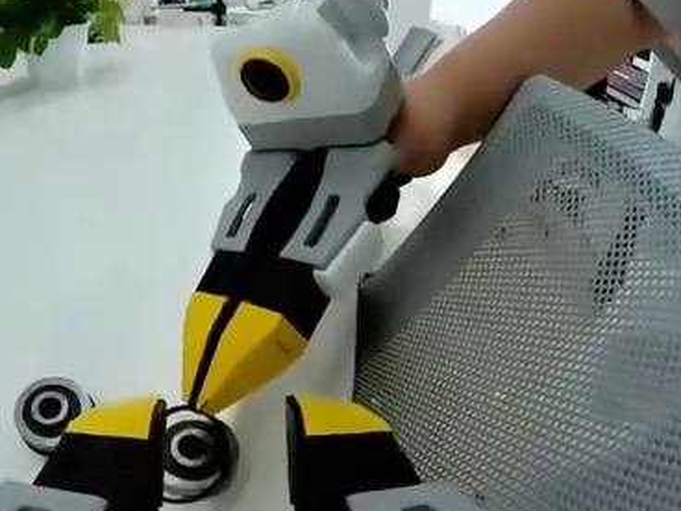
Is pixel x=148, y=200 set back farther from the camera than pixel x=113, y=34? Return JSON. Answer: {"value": false}
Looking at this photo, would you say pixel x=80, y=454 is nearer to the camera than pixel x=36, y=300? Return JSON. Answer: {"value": true}
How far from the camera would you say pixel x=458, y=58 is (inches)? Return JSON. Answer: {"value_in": 8.6}
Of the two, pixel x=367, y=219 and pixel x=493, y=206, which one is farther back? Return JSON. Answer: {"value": "pixel x=493, y=206"}
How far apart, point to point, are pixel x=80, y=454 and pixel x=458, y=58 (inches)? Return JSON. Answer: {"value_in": 10.4}
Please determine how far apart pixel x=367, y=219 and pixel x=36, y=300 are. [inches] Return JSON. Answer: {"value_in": 8.7}
